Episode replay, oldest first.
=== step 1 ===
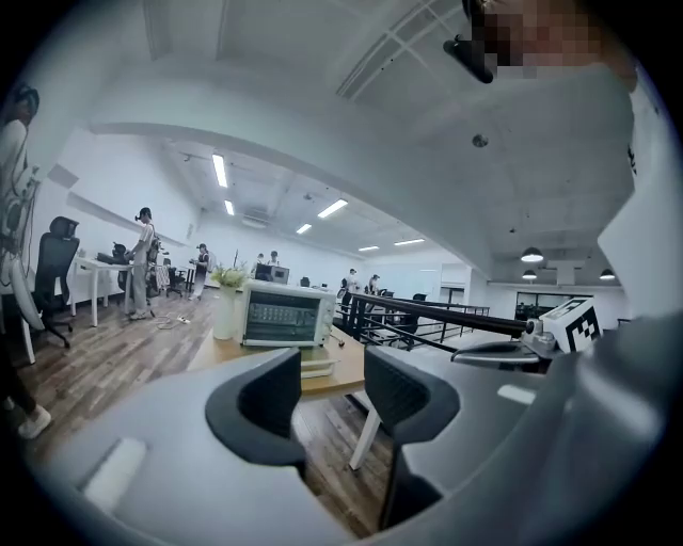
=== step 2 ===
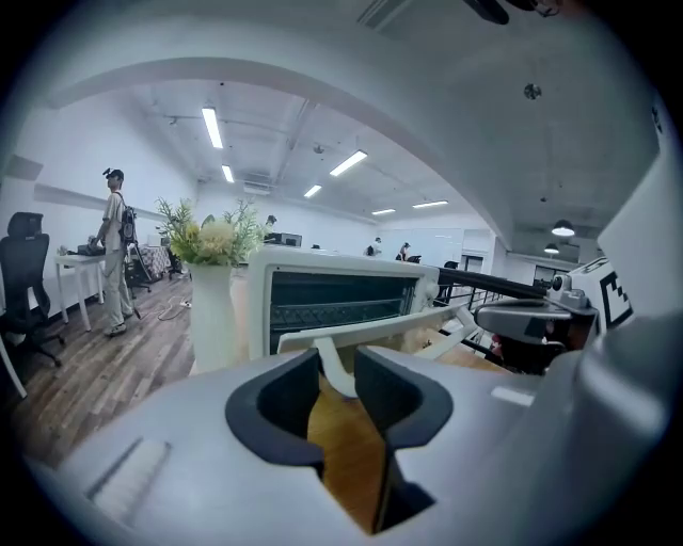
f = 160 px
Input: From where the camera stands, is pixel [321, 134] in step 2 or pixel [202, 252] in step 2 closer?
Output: Pixel [202, 252] in step 2.
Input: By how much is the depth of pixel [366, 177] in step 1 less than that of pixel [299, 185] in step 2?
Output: 3.37 meters.
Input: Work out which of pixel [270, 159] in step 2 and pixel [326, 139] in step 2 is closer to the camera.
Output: Pixel [326, 139] in step 2.
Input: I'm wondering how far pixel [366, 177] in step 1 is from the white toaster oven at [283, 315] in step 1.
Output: 1.58 meters.
